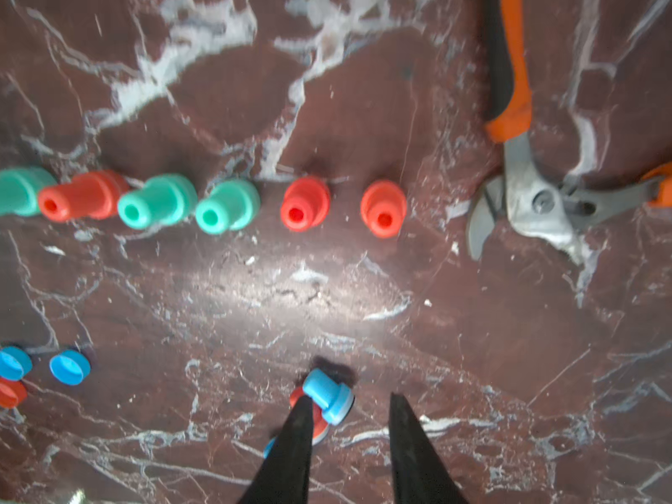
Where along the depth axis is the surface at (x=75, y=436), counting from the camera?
about 28.2 centimeters
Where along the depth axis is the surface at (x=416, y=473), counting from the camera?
about 6.3 centimeters
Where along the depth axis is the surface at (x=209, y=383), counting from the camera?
about 24.0 centimeters
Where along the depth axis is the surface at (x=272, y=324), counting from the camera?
about 21.3 centimeters
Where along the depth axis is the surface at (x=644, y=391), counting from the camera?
about 19.8 centimeters
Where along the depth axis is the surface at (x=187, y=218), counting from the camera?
about 19.1 centimeters
